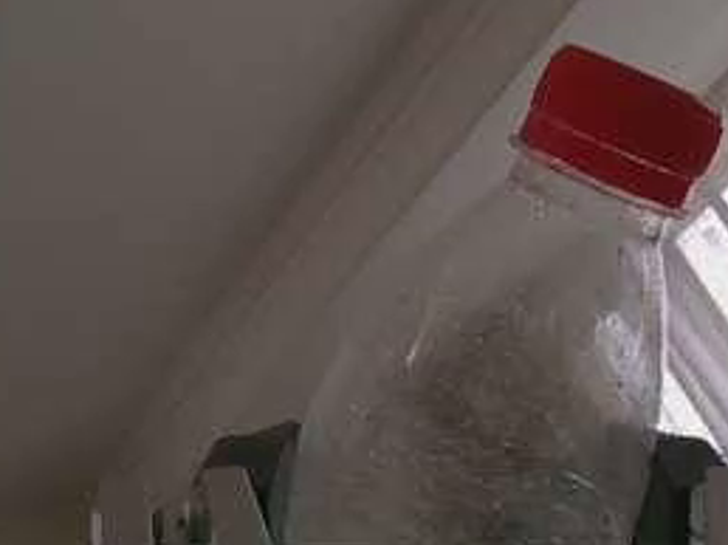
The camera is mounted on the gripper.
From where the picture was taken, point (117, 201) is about 7.8 feet away.
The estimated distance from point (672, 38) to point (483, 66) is 1.5 feet.
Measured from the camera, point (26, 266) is 7.9 feet away.
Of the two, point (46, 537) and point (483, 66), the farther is point (46, 537).
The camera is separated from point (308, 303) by 8.8 feet.
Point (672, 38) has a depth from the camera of 7.8 feet.
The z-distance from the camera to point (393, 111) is 8.0 feet.
